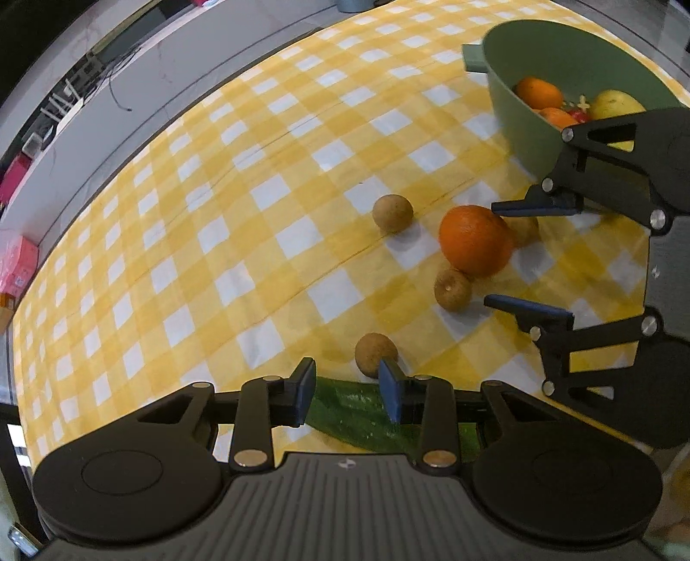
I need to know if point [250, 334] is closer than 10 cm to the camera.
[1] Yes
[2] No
2
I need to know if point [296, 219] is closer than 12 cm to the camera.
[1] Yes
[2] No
2
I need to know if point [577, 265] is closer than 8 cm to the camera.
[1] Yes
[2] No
2
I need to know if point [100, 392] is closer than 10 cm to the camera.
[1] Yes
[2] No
2
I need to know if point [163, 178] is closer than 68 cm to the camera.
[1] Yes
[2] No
1
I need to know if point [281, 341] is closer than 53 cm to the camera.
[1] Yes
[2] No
1
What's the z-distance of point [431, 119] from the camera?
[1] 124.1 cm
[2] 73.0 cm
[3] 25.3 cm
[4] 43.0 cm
3
